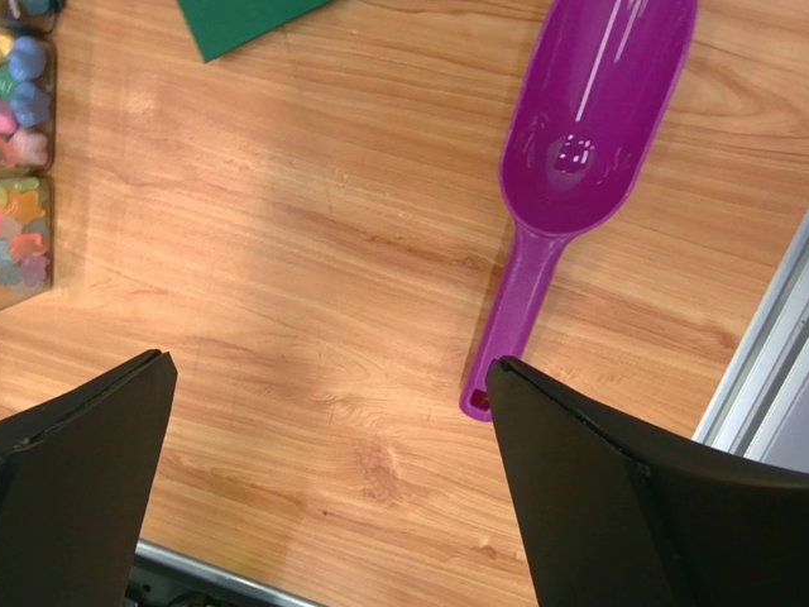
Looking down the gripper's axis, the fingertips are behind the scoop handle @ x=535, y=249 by 0.097 m.
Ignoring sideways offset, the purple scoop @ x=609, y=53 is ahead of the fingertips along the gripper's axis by 0.144 m.
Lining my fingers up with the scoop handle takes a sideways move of 0.095 m right.
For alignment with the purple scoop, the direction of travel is right.
